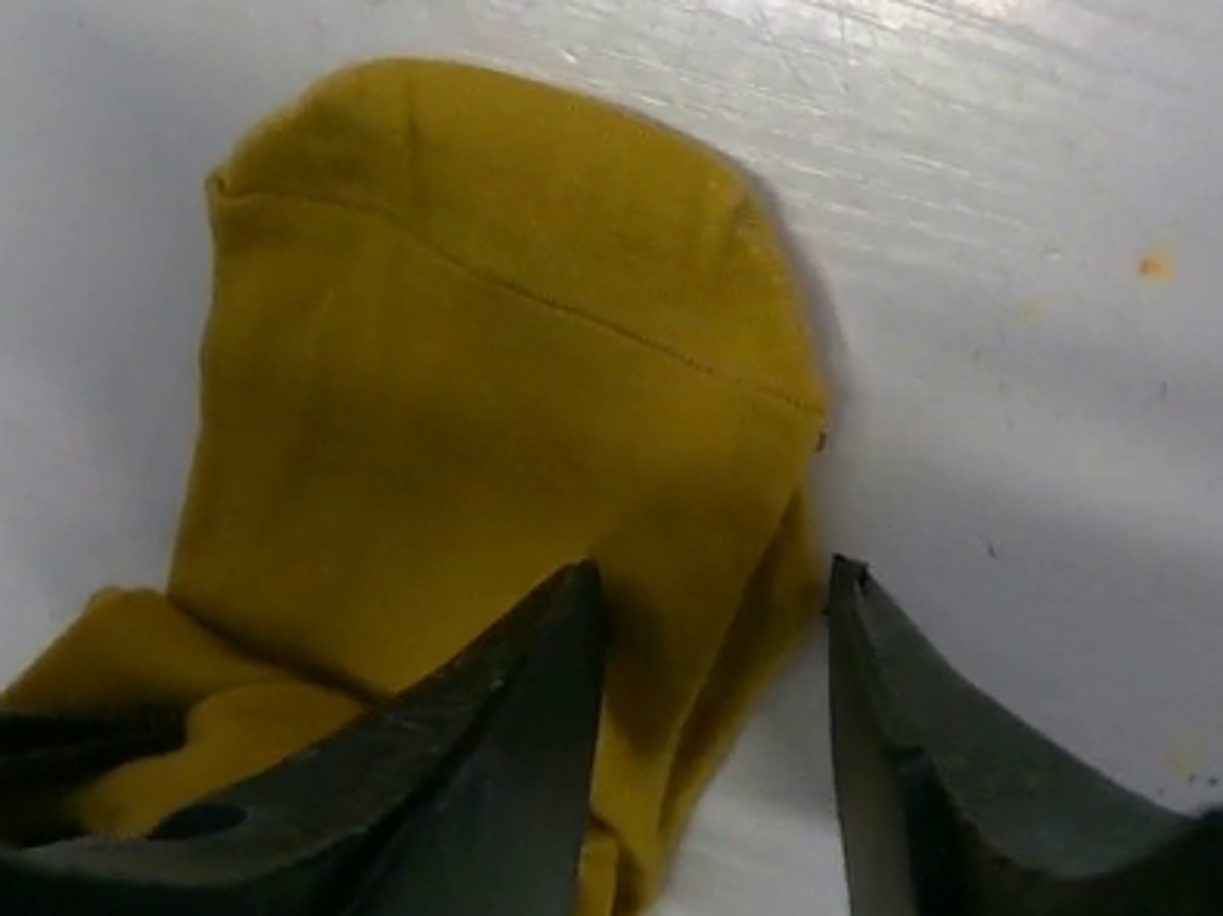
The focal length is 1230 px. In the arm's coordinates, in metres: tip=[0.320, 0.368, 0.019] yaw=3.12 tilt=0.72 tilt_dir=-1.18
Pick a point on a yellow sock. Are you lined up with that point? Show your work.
Yellow sock: at (504, 336)
Spot straight below the gripper: (711, 598)
Offset right in the image ≈ -0.026 m
Offset up in the image ≈ 0.031 m
Image right, in the arm's axes = (cos(yaw), sin(yaw)) = (cos(3.12), sin(3.12)) = (-1.000, 0.022)
Image up, in the arm's axes = (-sin(yaw), cos(yaw)) = (-0.022, -1.000)
Move = offset right × image right + offset up × image up = -0.026 × (-1.000, 0.022) + 0.031 × (-0.022, -1.000) = (0.025, -0.032) m
New position = tip + move = (0.320, 0.368) + (0.025, -0.032) = (0.345, 0.336) m
Distance to move = √(0.025² + (-0.032)²) = 0.041 m
Lined up (within 0.02 m)? 0.041 ≥ 0.02, so no
